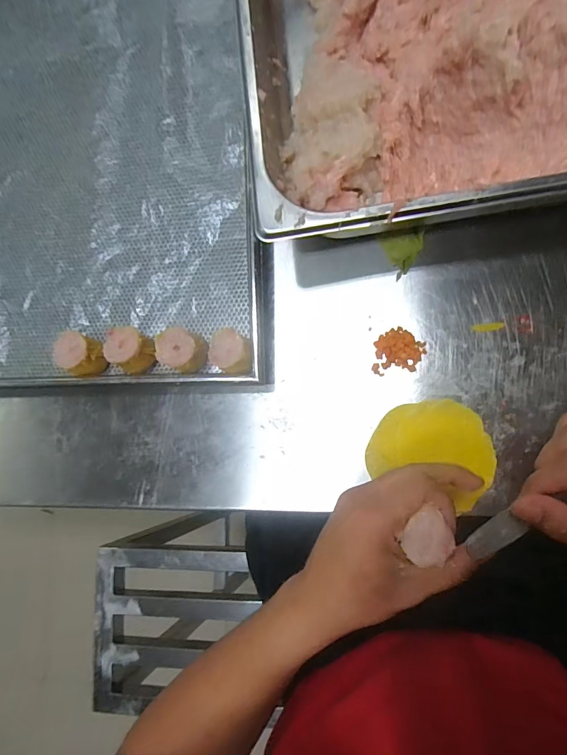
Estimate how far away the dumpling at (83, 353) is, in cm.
39.2
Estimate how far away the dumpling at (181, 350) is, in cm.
38.6
